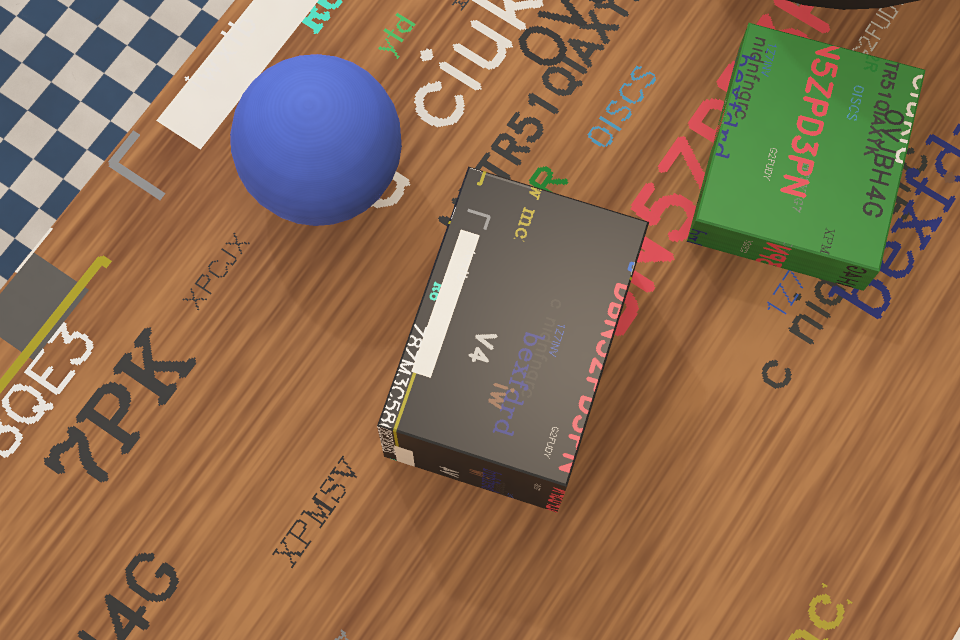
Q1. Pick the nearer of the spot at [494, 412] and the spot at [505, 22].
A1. The spot at [494, 412].

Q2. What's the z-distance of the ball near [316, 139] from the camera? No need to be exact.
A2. 565 millimetres.

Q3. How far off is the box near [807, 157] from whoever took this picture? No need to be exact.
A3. 607 millimetres.

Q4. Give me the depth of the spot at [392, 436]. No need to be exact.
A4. 552 millimetres.

